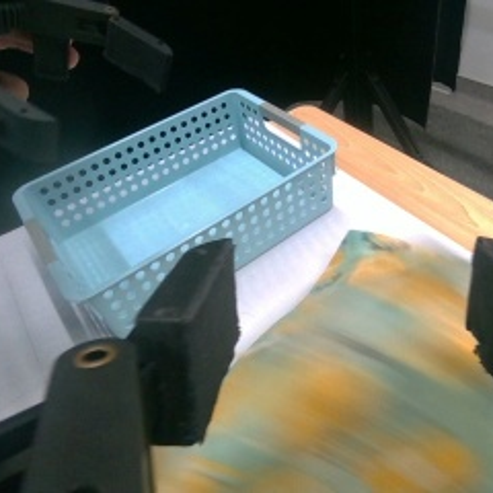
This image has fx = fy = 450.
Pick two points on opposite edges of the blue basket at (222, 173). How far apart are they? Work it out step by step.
Real size ~ 29.1 cm
Edge pixels: (52, 273), (309, 126)
Size in pixels = sqrt((309 - 52)**2 + (273 - 126)**2) = 296 px
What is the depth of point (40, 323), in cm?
45.0
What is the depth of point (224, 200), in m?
0.551
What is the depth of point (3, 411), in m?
0.386
